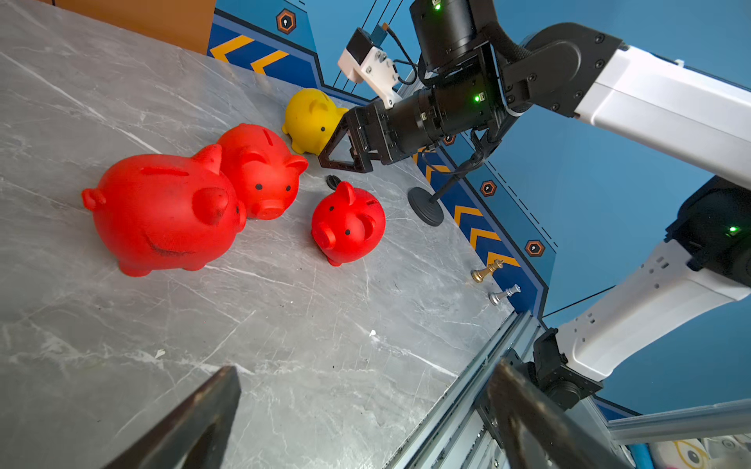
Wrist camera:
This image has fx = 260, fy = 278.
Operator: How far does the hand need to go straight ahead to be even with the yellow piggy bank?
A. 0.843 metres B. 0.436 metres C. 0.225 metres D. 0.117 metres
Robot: B
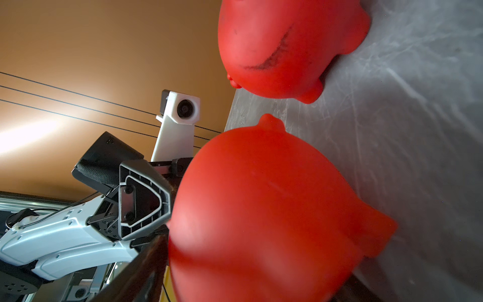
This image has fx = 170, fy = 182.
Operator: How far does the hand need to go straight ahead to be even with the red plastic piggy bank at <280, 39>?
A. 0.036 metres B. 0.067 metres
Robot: B
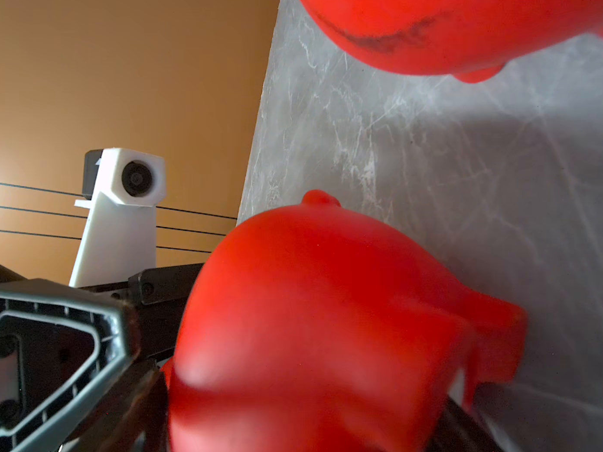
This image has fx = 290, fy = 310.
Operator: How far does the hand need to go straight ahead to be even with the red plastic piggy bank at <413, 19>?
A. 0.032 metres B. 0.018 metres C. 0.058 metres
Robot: B
